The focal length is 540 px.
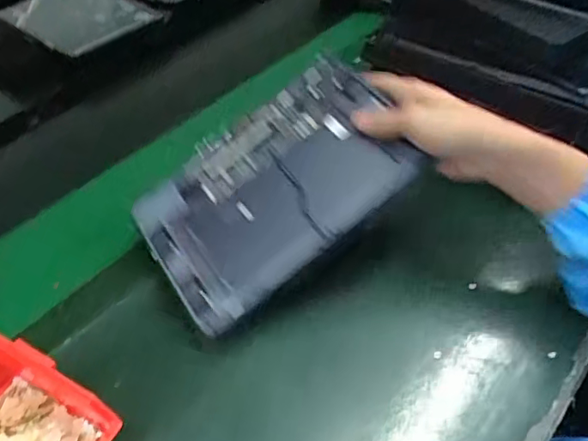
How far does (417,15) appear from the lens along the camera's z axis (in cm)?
55.1

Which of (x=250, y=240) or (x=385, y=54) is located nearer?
(x=250, y=240)

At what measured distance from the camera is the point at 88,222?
591 mm

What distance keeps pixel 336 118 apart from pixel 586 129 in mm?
283

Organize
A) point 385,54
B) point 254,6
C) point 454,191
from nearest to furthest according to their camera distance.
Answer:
point 454,191 < point 385,54 < point 254,6

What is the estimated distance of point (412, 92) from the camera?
45.6cm

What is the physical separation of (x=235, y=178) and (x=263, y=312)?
13.3cm

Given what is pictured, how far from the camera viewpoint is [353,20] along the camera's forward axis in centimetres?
63.2

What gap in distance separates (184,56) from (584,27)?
61.6 centimetres

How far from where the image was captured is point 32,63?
87.4 centimetres

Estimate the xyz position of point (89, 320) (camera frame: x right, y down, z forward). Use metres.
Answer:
(-0.181, 0.089, 0.481)

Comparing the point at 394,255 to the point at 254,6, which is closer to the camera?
the point at 394,255

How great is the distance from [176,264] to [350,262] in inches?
6.05

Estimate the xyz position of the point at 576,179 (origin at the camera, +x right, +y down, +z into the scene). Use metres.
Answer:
(0.223, -0.032, 0.429)

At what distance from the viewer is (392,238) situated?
0.468m

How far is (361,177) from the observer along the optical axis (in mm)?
454

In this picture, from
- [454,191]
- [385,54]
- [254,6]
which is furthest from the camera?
[254,6]

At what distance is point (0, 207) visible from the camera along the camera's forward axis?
681mm

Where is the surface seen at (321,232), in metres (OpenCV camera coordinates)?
(0.023, 0.011, 0.460)

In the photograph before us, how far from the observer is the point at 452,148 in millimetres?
434

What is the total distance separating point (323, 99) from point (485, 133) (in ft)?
0.502

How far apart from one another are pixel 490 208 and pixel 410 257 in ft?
0.261

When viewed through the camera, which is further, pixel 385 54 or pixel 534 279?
pixel 385 54
